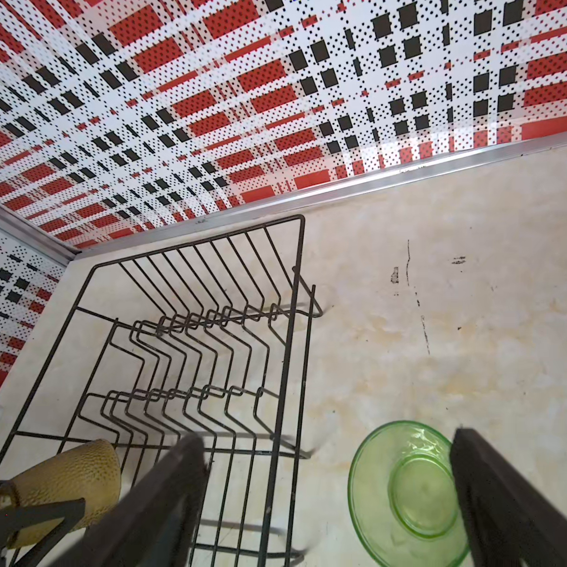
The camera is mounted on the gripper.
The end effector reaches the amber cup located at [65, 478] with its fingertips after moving 10 inches to the left, 8 inches down and 5 inches forward.
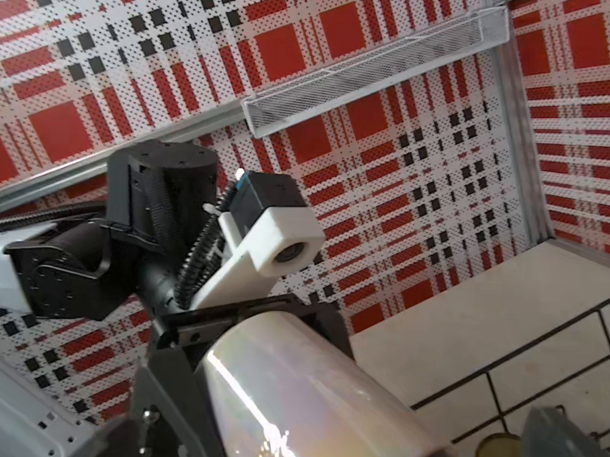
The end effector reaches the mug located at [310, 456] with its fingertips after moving 0 inches to the left, 2 inches down and 1 inch forward.
